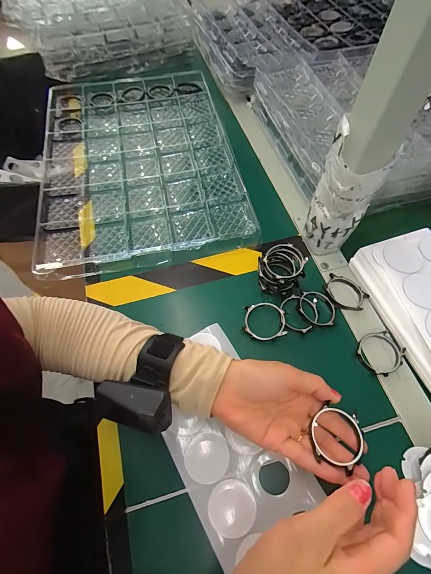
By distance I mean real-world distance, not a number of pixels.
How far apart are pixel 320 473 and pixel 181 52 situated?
777 mm

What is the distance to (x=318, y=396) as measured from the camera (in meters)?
0.271

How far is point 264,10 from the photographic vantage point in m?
0.659

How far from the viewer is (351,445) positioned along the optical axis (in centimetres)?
26.5

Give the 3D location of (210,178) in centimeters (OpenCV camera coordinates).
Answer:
(-0.8, -17.2, 47.9)

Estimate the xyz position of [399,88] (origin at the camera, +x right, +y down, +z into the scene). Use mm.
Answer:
(141, -152, 230)

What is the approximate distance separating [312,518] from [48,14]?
80.8 centimetres

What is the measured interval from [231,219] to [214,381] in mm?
252

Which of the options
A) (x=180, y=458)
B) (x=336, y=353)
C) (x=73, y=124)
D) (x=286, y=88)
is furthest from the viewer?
(x=73, y=124)

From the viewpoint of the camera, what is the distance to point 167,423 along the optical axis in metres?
0.252

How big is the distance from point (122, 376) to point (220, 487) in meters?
0.137

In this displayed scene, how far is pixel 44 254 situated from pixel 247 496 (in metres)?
0.372

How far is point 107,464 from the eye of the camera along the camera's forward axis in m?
0.295

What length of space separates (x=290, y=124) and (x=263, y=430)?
0.415 meters

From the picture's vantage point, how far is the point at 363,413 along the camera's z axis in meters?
0.315

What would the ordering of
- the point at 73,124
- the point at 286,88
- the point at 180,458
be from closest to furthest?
the point at 180,458
the point at 286,88
the point at 73,124

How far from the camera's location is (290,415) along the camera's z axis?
27.7 centimetres

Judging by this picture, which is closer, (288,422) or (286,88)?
(288,422)

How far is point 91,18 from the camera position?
0.559 metres

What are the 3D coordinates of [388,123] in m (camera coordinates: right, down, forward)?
(0.147, -0.139, 0.254)

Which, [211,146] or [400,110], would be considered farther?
[211,146]

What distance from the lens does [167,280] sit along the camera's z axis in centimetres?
41.1

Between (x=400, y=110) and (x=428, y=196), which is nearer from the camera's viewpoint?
(x=400, y=110)
